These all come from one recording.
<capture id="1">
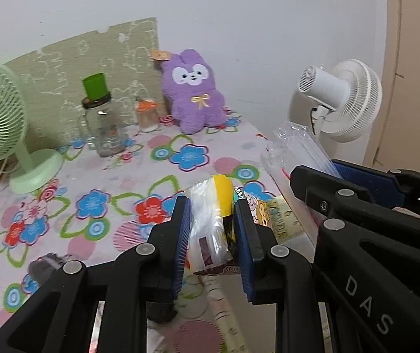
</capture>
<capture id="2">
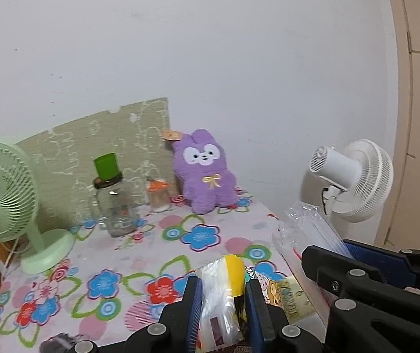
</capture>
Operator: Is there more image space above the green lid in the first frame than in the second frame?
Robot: no
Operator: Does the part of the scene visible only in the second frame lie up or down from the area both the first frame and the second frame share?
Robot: up
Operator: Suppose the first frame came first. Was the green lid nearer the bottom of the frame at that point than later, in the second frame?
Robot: no
